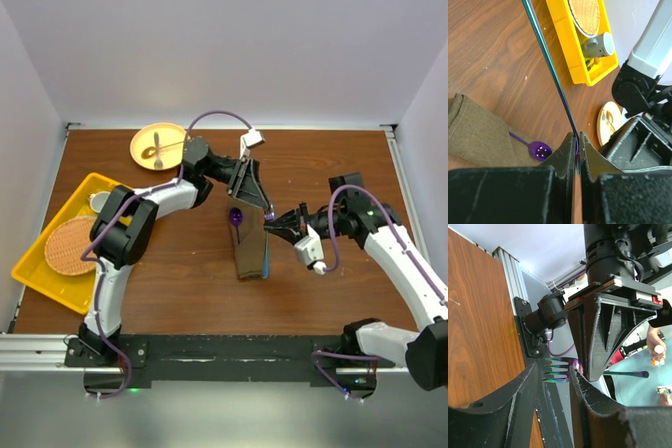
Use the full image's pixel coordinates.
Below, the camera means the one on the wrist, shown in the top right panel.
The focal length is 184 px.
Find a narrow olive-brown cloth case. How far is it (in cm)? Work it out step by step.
Position in the image: (477, 133)
Opposite edges: (471, 162), (500, 118)
Span in pixels = √((500 − 471)² + (162 − 118)²) = 53 px
True span ≈ 8.2 cm
Distance = focal length × true span / span in pixels = 184 × 8.2 / 53 = 28.5 cm
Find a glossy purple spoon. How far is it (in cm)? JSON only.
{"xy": [539, 150], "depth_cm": 37.4}
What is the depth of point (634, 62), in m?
0.269
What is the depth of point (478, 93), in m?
0.312
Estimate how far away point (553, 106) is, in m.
0.467
